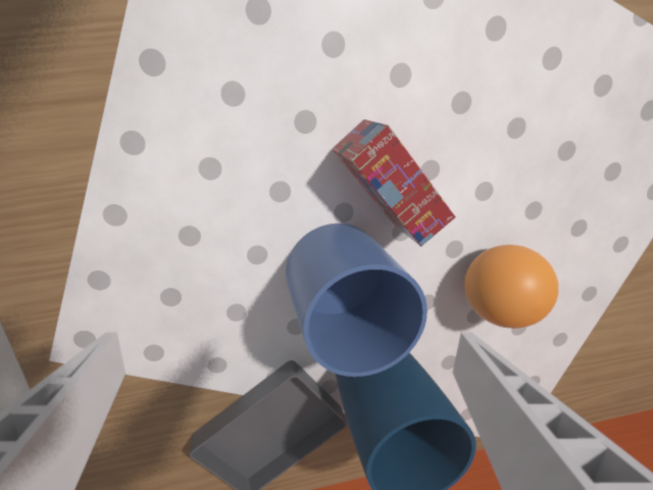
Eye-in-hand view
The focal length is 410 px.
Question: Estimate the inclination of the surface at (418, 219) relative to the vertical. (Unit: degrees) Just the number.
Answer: 90

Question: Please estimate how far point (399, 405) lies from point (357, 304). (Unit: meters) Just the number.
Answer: 0.088

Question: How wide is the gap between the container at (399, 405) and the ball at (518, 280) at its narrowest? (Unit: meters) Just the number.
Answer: 0.062

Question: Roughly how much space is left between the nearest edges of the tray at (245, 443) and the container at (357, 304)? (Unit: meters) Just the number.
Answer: 0.051

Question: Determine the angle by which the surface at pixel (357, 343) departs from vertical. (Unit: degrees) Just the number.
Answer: 0

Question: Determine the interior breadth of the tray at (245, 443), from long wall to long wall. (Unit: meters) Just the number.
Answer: 0.077

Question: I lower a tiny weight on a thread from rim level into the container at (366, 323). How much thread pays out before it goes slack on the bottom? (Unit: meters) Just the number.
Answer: 0.074

